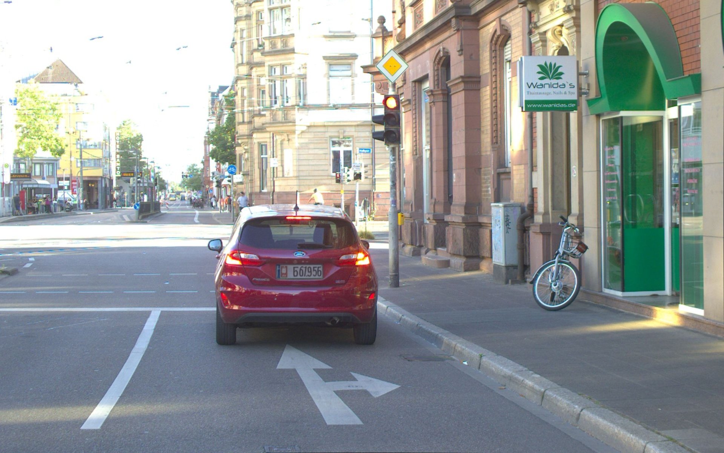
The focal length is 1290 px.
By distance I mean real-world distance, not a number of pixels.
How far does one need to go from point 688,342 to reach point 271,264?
4.16m

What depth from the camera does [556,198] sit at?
1918 centimetres

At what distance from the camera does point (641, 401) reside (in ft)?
30.2

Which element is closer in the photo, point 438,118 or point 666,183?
point 666,183

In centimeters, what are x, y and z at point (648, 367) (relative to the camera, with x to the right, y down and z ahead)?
(244, 122, 1090)

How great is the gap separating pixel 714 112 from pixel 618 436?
18.9 ft

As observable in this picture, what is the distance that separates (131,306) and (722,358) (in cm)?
918

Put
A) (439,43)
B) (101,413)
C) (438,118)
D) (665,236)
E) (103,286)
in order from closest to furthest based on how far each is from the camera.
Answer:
(101,413)
(665,236)
(103,286)
(439,43)
(438,118)

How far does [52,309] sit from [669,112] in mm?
8442

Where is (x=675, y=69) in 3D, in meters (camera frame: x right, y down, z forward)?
(3.34, -1.60, 13.68)

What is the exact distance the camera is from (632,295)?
51.6ft

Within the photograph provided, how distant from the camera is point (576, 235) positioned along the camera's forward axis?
1623cm

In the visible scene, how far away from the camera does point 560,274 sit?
16766mm

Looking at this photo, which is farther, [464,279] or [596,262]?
[464,279]

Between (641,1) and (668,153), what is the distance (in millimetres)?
2374

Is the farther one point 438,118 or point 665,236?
point 438,118

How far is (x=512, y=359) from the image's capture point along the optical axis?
37.9 feet

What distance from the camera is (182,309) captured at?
1750cm

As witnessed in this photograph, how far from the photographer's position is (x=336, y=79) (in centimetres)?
7154

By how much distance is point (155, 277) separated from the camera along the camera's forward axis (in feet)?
78.5

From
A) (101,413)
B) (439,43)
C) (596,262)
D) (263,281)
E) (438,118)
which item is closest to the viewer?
(101,413)

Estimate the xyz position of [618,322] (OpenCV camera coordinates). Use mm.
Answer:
(2899, 1120, 14462)

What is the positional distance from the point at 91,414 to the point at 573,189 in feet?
37.3
